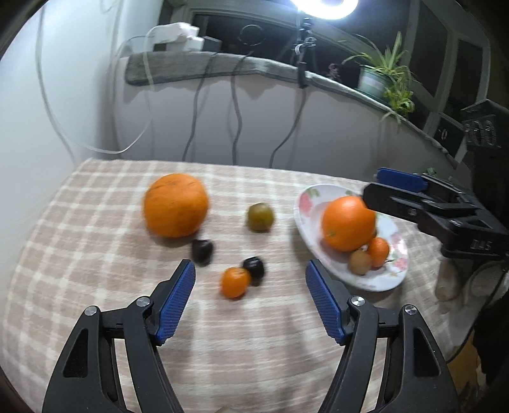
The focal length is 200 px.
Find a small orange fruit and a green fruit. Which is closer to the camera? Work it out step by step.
Small orange fruit: pixel (379, 248), depth ≈ 19.3 cm
Green fruit: pixel (260, 214), depth ≈ 21.8 cm
Depths: 19.3 < 21.8
Closer to the camera: small orange fruit
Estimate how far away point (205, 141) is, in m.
0.47
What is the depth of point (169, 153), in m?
0.47
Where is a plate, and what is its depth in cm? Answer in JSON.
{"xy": [311, 202], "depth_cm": 25.3}
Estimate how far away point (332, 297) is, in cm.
8.0
